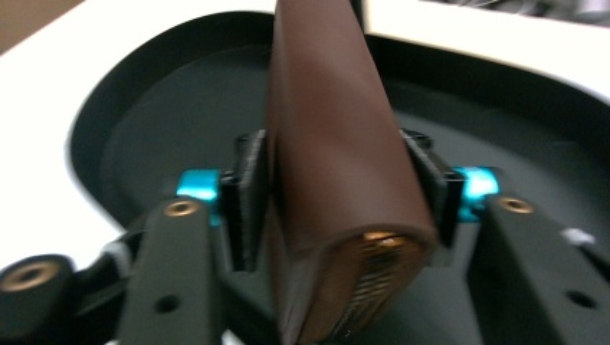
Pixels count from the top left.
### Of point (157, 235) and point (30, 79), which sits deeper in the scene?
point (30, 79)

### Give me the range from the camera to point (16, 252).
about 17.0cm

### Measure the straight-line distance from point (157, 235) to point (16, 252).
about 16.7cm

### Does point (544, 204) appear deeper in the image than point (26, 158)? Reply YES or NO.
NO

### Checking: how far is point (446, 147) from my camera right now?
about 14.7cm

